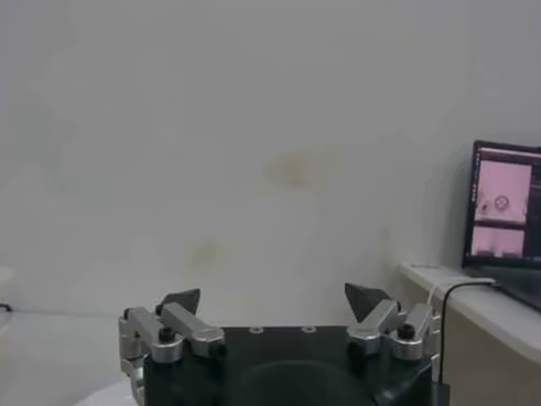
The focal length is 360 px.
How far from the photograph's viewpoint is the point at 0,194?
0.656m

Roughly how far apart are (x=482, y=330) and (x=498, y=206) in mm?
315

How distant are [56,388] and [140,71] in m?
0.520

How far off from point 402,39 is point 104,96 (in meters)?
0.558

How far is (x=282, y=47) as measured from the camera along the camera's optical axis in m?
0.664

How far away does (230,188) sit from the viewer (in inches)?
26.99

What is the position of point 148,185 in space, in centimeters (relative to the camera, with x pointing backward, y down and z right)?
(-66.9, -3.2, -22.9)

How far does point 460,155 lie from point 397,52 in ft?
0.771

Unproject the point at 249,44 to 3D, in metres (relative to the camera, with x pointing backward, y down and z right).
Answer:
(-0.657, -0.284, -0.039)

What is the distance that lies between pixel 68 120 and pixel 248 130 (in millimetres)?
328

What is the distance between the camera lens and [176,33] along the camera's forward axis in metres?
0.643

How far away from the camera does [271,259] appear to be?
2.337 feet

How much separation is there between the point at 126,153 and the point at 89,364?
35.8 centimetres

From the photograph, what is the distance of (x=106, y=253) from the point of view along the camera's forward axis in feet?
2.217

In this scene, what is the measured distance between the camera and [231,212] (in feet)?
2.269

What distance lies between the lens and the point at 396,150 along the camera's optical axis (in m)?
0.711

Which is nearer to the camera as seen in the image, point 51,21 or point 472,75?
point 51,21

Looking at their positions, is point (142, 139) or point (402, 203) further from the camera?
point (402, 203)

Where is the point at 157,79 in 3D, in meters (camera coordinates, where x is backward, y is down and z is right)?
(-0.649, -0.221, -0.205)

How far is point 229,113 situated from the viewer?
0.668 m
